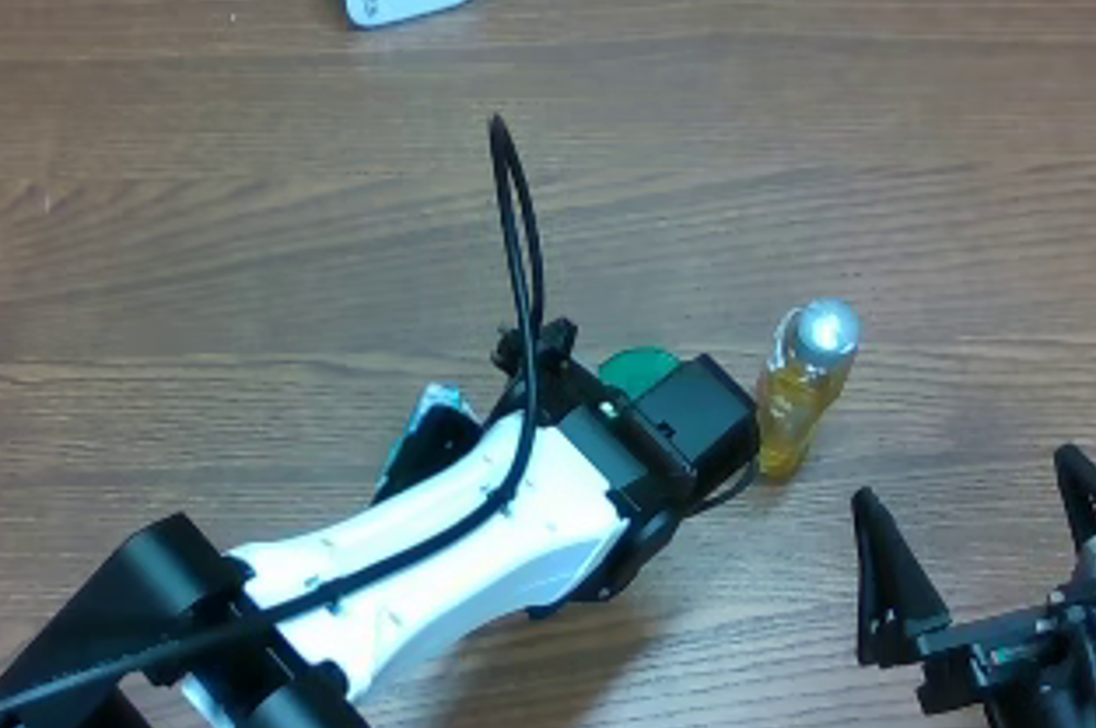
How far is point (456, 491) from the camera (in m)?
0.563
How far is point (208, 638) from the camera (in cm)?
49.6
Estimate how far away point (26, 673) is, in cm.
47.9
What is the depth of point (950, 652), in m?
0.687
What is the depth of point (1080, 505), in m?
0.750
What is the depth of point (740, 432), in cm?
72.9
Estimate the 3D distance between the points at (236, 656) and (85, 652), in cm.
4.6
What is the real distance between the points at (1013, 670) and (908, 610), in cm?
4.9
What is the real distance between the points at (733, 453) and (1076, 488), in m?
0.166
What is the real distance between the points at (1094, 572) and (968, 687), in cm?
11.6
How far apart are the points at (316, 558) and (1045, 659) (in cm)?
34.6
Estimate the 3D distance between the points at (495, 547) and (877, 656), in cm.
24.4
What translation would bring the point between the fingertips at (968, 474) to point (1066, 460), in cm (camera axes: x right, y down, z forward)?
4.7, -0.6, 0.3
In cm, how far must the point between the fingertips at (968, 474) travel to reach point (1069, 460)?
4.8
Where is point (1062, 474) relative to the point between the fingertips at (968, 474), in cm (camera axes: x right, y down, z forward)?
4.8, 0.0, 0.9
